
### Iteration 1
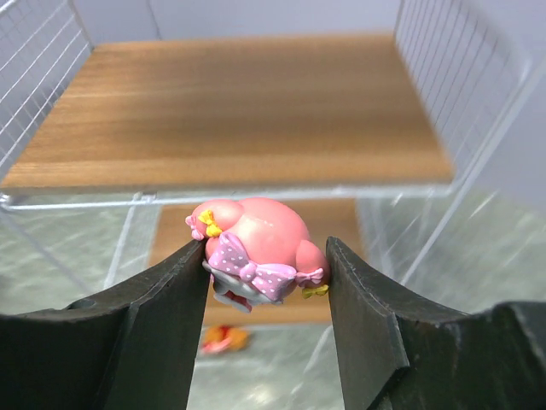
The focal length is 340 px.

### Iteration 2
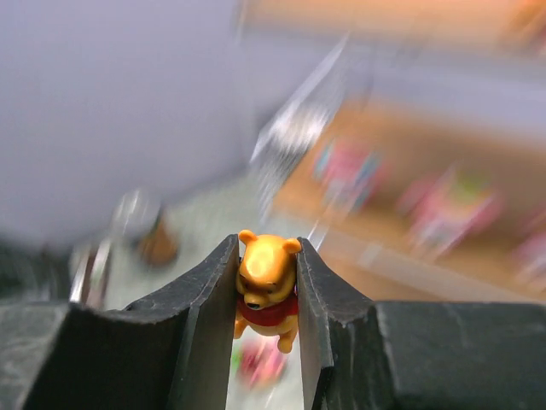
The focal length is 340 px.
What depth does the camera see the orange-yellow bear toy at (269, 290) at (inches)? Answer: 5in.
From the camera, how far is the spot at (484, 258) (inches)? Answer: 10in.
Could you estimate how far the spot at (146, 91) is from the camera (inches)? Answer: 20in.
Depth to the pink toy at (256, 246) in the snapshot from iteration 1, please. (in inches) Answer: 5in.
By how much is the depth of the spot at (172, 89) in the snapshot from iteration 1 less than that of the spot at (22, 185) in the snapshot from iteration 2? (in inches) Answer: 9in.
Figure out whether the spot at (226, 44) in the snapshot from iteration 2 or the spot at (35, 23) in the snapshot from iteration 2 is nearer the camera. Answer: The spot at (35, 23) in the snapshot from iteration 2.
